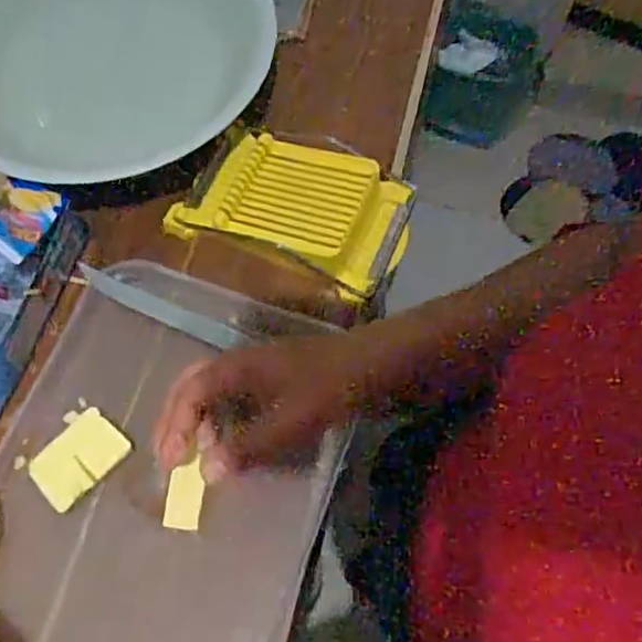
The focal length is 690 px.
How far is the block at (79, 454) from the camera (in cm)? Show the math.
Edge pixels: (39, 492), (113, 423)
True size: about 7.4 cm
Size in pixels = sqrt((113 - 39)^2 + (492 - 423)^2) = 101 px
Distance = focal length * true size / size in pixels = 690 * 7.4 / 101 = 50.6 cm
